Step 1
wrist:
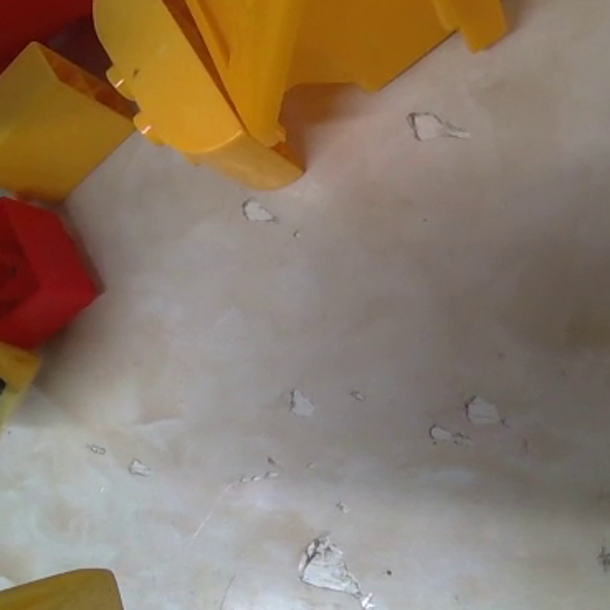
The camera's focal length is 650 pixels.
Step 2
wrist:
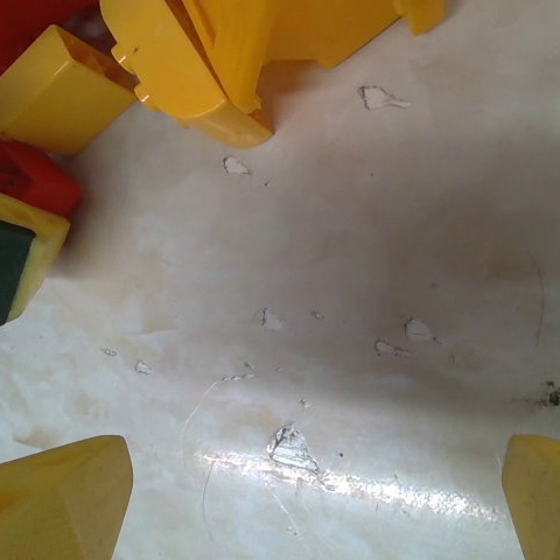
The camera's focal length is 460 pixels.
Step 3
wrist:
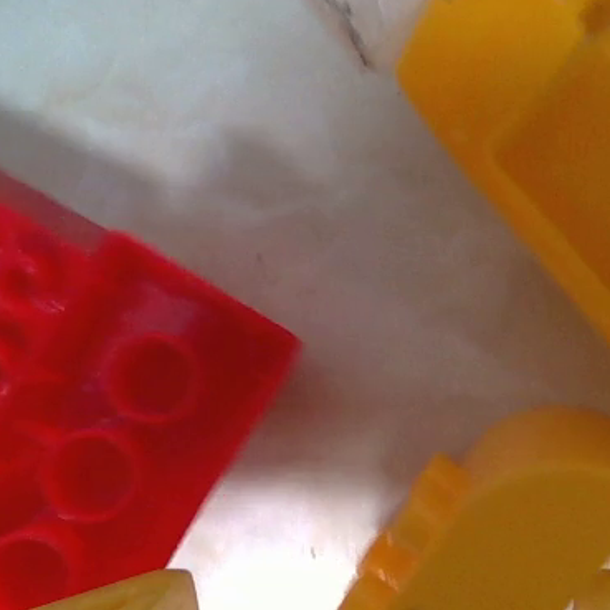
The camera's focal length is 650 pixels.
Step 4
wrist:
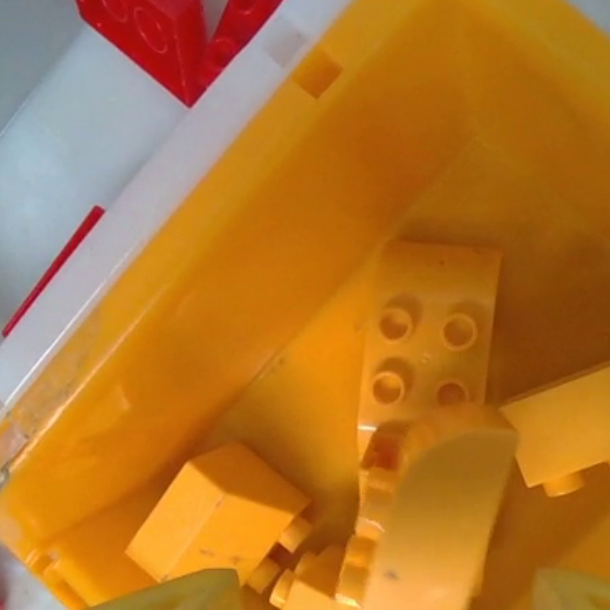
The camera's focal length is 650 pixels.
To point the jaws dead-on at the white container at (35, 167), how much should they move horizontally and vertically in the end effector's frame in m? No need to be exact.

left: 0.11; up: 0.04

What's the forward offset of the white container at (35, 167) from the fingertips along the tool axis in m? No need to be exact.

0.15

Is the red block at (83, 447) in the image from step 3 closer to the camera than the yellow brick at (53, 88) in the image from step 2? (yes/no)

Yes.

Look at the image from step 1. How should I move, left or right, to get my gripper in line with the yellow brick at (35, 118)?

left

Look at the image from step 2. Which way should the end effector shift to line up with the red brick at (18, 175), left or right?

left

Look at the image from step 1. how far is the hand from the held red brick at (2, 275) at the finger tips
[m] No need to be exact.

0.15

